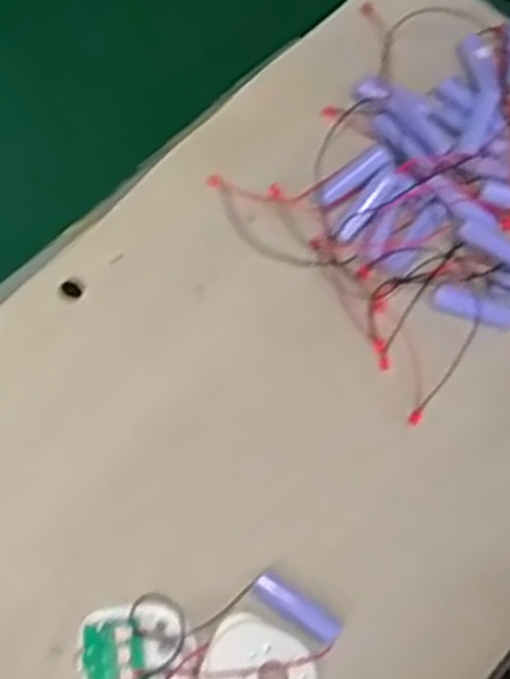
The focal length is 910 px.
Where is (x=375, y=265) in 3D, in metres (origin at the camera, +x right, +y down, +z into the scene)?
(0.071, -0.043, 0.549)

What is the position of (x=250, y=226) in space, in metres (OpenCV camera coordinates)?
(-0.003, -0.069, 0.566)

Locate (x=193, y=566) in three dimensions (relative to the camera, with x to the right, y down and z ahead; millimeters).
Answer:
(-33, 124, 487)

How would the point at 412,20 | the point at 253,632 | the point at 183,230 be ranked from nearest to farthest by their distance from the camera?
the point at 253,632, the point at 183,230, the point at 412,20

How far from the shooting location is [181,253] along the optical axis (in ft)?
1.79

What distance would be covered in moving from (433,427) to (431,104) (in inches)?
8.70

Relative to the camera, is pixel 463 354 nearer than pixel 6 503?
No

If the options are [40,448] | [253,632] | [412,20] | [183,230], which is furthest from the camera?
[412,20]

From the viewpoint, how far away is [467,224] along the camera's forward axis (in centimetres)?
55.8

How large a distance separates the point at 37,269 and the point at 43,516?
14.8 centimetres

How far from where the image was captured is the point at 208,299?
0.54m

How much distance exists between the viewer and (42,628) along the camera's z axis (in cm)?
44.8

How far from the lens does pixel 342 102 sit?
610 mm

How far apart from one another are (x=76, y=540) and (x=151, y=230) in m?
0.19

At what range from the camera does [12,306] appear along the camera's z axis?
0.52 m

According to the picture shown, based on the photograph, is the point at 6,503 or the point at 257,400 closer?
the point at 6,503

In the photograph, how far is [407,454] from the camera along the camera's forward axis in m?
0.52

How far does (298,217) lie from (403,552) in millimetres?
209

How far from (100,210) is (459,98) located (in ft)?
0.80

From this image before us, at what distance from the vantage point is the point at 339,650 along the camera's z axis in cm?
46.3

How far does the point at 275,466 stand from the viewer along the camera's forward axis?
0.52 meters

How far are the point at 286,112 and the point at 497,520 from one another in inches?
11.19
